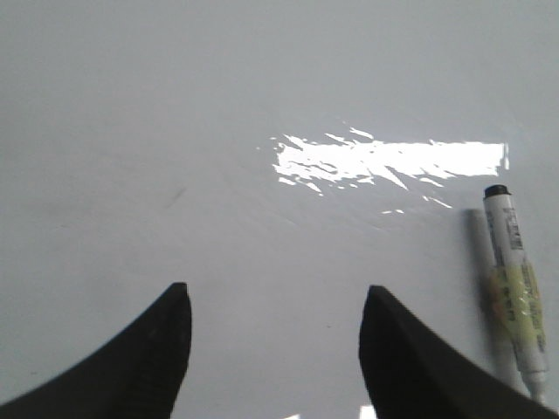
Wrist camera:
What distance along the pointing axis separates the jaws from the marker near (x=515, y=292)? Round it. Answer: about 11 cm
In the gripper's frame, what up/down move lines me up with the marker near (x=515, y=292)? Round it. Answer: 7 cm down
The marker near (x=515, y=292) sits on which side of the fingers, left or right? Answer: right
